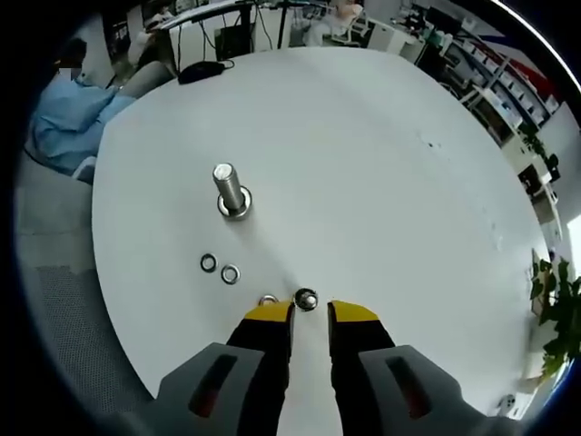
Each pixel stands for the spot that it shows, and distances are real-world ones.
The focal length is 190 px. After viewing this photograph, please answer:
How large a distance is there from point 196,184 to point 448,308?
1.178 ft

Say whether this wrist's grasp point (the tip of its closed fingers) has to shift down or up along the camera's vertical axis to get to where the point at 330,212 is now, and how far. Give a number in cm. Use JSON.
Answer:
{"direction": "up", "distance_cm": 6.1}

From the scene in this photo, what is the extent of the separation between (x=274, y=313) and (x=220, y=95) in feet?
1.165

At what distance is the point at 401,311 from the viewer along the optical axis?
175mm

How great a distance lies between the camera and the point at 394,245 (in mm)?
204

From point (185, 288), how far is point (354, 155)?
10.28 inches

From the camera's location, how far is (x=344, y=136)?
0.860ft

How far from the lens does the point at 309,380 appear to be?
0.136 metres

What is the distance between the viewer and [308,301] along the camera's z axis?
16.4 cm

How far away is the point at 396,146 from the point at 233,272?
295 mm

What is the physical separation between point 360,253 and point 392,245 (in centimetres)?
4.3

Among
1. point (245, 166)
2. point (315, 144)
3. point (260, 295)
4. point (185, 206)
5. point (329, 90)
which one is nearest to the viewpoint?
point (260, 295)

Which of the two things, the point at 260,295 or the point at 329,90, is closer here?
the point at 260,295

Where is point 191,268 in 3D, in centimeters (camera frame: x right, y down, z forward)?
(-11.4, 5.2, 16.4)

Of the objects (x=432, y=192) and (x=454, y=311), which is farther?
(x=432, y=192)

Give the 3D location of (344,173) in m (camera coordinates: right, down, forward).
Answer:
(0.050, -0.054, 0.233)

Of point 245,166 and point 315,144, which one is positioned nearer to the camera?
point 245,166

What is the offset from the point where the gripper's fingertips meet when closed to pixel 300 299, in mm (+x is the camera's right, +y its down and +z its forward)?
(-15, 19, 35)

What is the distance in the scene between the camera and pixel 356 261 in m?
0.191

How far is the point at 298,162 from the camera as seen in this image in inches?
9.06

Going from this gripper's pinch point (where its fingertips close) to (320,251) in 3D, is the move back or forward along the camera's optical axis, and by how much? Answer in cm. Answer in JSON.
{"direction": "forward", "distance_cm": 6.3}

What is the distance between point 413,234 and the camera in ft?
0.702

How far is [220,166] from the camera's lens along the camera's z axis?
0.453 feet

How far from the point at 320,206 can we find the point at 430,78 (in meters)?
0.907

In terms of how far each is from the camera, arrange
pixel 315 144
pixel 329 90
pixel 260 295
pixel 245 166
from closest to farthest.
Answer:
pixel 260 295 < pixel 245 166 < pixel 315 144 < pixel 329 90

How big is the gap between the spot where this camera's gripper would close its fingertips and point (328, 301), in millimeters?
52

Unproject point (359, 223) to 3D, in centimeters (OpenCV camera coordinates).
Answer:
(6.1, 0.8, 20.9)
